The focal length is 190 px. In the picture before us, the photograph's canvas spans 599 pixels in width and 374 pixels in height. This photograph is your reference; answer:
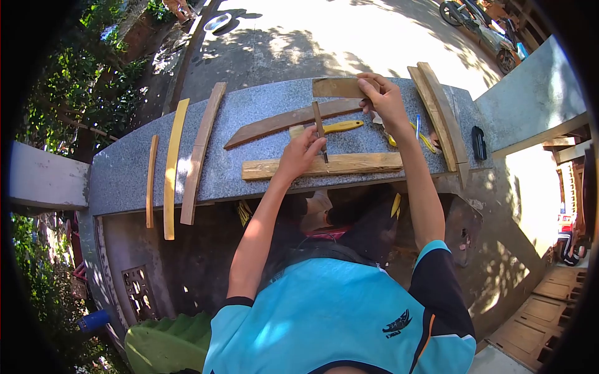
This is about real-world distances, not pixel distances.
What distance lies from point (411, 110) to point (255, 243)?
52.2 cm

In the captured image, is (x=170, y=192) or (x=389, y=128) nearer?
(x=389, y=128)

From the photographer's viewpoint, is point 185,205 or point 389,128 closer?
point 389,128

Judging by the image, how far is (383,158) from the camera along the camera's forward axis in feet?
1.33

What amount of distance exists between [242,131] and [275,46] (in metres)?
1.71

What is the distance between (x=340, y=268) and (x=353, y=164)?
0.22 m

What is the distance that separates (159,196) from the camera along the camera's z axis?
457mm

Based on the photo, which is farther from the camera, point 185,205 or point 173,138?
point 173,138

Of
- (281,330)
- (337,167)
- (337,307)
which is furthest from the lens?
(337,167)

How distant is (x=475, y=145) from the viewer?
0.43 metres

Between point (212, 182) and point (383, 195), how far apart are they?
22.49 inches

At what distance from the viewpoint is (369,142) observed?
0.44 m

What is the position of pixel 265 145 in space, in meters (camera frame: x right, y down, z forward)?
(-0.092, -0.117, 0.450)

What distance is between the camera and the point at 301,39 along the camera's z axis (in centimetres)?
152.3

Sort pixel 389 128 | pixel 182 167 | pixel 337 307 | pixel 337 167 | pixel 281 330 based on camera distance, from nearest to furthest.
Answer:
1. pixel 281 330
2. pixel 337 307
3. pixel 389 128
4. pixel 337 167
5. pixel 182 167

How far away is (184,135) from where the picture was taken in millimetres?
470

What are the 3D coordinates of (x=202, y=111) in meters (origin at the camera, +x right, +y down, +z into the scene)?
(-0.299, -0.241, 0.475)

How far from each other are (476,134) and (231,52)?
219.0 cm

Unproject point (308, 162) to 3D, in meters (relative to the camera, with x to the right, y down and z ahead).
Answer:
(0.012, -0.061, 0.380)

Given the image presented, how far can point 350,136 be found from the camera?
0.44 metres

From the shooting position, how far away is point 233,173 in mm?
447

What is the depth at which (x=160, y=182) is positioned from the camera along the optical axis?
46.1 cm

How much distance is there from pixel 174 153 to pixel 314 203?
580 millimetres
